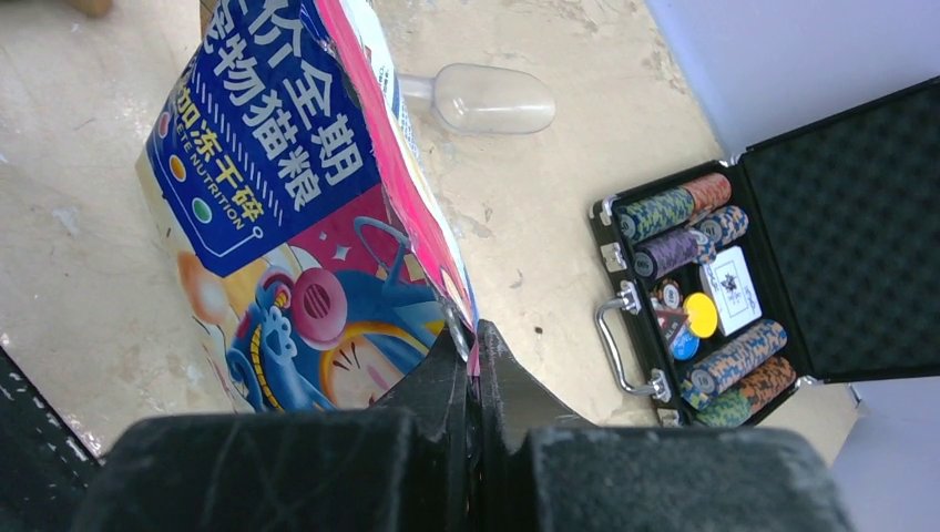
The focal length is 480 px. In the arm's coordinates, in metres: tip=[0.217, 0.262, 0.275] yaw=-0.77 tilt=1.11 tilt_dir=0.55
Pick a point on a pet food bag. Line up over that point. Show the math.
Pet food bag: at (308, 238)
Going straight down, the gripper lands at: (326, 375)
Offset right in the image ≈ -0.047 m
Offset up in the image ≈ 0.044 m
Image right, in the arm's axes = (cos(yaw), sin(yaw)) = (cos(-0.77), sin(-0.77)) = (0.718, -0.696)
Image up, in the arm's axes = (-sin(yaw), cos(yaw)) = (0.696, 0.718)
Move = offset right × image right + offset up × image up = -0.047 × (0.718, -0.696) + 0.044 × (0.696, 0.718) = (-0.003, 0.064) m
Target = tip + move = (0.217, 0.262) + (-0.003, 0.064) = (0.214, 0.326) m
Distance to move = √((-0.003)² + 0.064²) = 0.064 m
Lined up before moving (within 0.02 m)? 0.064 ≥ 0.02, so no
